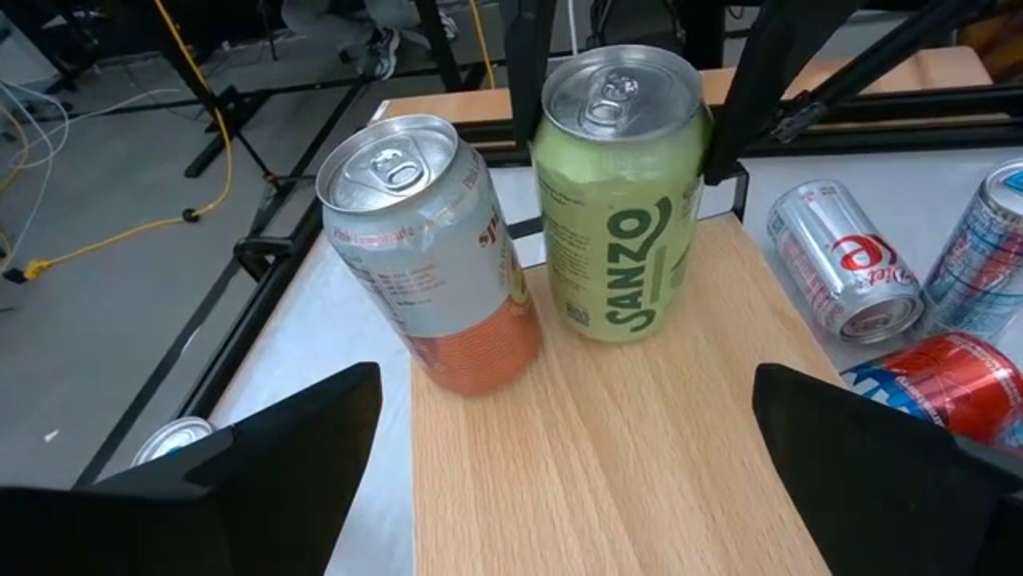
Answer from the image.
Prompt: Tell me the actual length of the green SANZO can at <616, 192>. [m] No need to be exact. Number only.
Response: 0.13

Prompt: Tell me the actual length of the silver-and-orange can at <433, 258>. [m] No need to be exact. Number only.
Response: 0.13

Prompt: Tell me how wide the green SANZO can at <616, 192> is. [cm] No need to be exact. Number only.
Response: 6

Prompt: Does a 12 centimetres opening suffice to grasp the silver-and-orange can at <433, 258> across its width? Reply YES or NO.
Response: YES.

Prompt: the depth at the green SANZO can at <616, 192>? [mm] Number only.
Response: 180

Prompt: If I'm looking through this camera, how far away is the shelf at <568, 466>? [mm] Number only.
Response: 226

